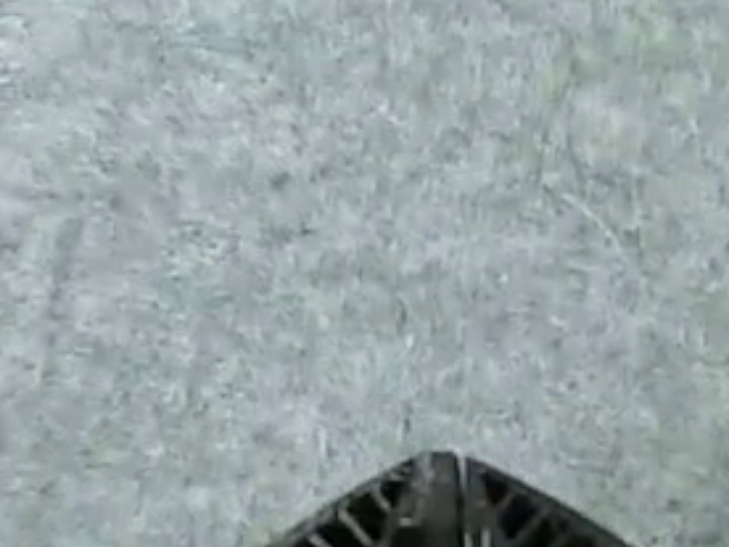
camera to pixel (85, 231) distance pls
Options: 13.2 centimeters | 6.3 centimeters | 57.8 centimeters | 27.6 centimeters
27.6 centimeters
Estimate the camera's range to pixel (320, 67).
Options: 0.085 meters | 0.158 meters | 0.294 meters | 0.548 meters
0.294 meters
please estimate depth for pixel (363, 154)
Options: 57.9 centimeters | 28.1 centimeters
28.1 centimeters
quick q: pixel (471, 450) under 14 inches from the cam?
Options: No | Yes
Yes
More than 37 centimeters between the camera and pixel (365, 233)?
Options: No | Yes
No
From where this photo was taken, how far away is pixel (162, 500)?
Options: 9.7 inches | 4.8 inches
9.7 inches
